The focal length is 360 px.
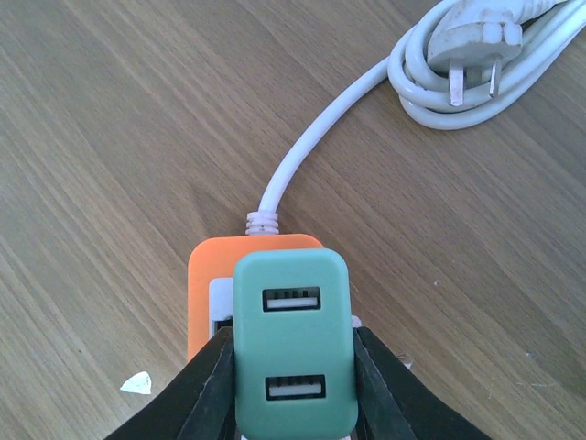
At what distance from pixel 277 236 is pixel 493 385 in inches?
4.16

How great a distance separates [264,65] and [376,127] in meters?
0.062

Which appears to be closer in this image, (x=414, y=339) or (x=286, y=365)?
(x=286, y=365)

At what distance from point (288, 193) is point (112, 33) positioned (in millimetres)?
124

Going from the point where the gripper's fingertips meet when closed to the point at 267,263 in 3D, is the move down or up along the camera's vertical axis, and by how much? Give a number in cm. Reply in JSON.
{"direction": "up", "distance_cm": 2.5}

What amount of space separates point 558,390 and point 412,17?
0.584 ft

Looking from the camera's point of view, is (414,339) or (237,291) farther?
(414,339)

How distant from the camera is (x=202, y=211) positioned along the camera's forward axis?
16.0 cm

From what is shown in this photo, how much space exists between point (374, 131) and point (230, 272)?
9.4cm

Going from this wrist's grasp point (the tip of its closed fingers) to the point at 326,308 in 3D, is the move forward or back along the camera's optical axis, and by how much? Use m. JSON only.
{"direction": "back", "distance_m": 0.017}

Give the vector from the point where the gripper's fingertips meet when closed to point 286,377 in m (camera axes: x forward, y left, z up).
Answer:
(-0.018, 0.002, 0.001)

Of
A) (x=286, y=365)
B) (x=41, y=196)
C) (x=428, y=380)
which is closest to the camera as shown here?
(x=286, y=365)

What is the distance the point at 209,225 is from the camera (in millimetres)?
158

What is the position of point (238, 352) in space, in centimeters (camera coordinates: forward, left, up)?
(7.8, 1.2, -2.8)

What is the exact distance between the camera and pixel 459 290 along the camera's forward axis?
15.0 cm

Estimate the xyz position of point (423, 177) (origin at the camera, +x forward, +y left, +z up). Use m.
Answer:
(0.160, -0.059, 0.021)

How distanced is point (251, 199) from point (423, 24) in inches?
4.12

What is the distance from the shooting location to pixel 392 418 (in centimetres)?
6.2

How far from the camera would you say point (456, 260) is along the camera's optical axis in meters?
0.152

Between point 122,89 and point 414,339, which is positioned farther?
point 122,89

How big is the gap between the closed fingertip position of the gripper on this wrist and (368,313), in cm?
6.2

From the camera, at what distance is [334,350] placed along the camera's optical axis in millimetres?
77

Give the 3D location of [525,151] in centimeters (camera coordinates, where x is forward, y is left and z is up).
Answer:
(16.1, -10.6, 3.3)

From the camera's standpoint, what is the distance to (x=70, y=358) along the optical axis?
14.9 centimetres

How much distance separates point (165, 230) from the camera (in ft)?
0.520

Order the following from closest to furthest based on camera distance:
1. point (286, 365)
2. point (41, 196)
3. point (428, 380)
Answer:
point (286, 365) → point (428, 380) → point (41, 196)

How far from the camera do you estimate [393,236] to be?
6.11 inches
